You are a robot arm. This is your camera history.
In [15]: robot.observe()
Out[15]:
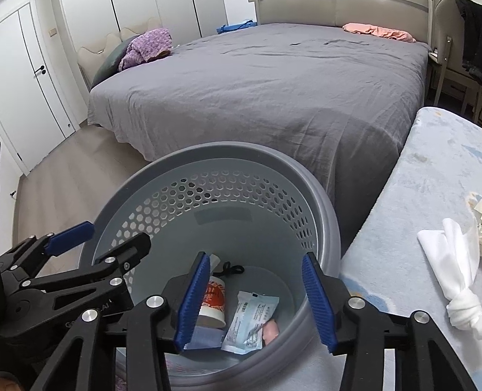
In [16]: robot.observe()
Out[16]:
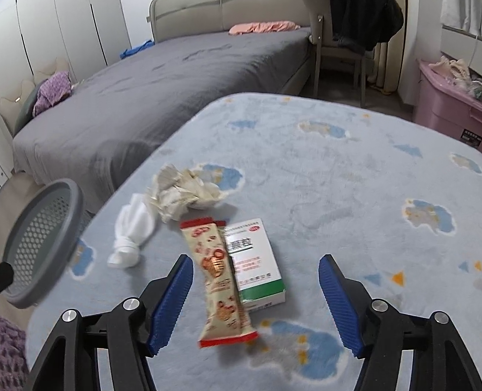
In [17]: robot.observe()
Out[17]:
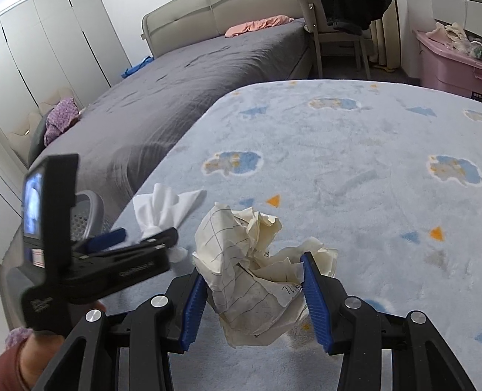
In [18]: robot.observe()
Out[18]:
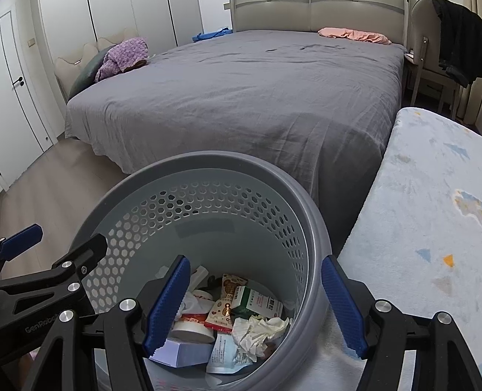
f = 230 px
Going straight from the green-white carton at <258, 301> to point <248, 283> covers 5.7 centimetres.
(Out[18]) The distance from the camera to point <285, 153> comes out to 29.1 centimetres.
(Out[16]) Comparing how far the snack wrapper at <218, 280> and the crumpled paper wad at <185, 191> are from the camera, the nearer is the snack wrapper.
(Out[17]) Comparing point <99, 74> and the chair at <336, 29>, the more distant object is point <99, 74>.
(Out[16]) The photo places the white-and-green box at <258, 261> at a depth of 18.7 centimetres.
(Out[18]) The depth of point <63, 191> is 119.2 centimetres.
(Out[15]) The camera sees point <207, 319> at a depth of 32.1 centimetres.
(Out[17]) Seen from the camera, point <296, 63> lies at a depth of 109.2 centimetres.
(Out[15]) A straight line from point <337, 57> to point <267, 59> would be 19.2 centimetres long.
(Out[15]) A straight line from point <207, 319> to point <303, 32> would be 158.4 centimetres long.
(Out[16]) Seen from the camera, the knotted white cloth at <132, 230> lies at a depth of 24.6 centimetres.
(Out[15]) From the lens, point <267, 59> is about 53.6 centimetres away.
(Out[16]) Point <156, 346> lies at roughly 6.2 centimetres from the camera.
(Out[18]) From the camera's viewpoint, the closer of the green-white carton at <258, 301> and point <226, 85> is the green-white carton at <258, 301>.
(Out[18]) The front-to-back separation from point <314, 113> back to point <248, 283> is 9.4 centimetres.
